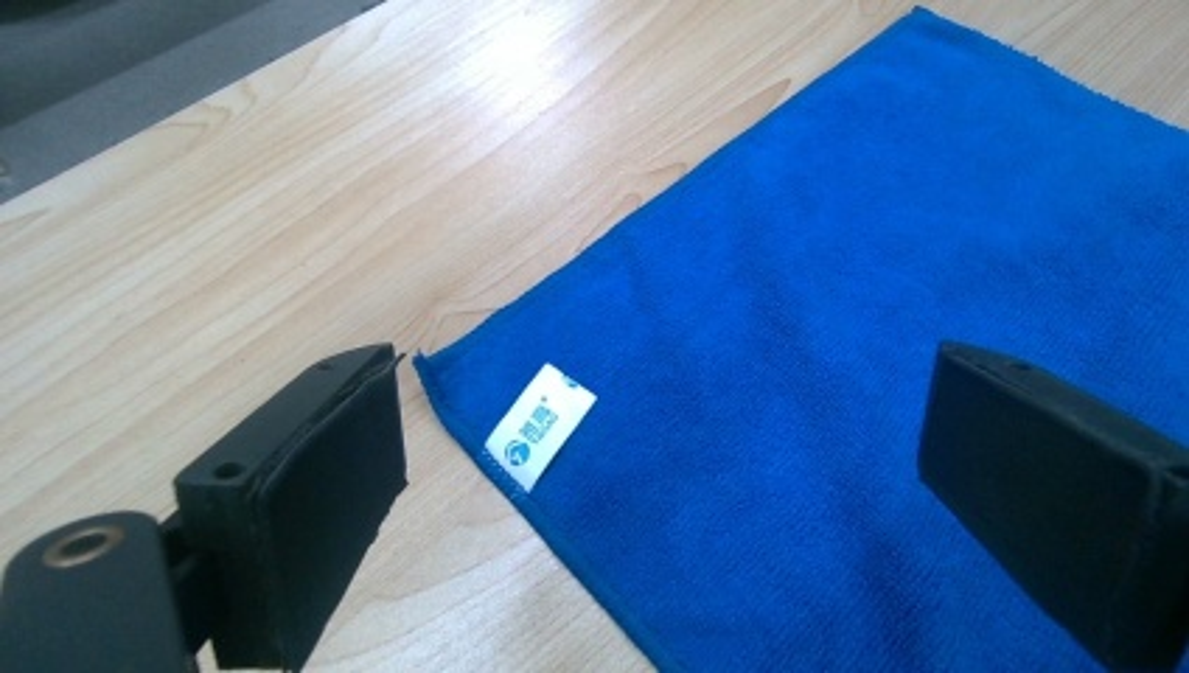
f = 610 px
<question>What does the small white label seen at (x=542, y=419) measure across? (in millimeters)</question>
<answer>About 20 mm, judging by the image.</answer>
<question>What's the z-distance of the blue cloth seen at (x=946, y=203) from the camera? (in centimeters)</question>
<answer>Maybe 23.3 cm.</answer>
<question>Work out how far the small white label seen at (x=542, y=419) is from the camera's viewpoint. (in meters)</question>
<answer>Roughly 0.194 m.</answer>
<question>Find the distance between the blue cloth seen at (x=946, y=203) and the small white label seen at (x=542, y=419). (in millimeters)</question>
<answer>It's about 175 mm.</answer>
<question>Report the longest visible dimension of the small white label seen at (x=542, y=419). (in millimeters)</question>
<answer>I'd guess 35 mm.</answer>
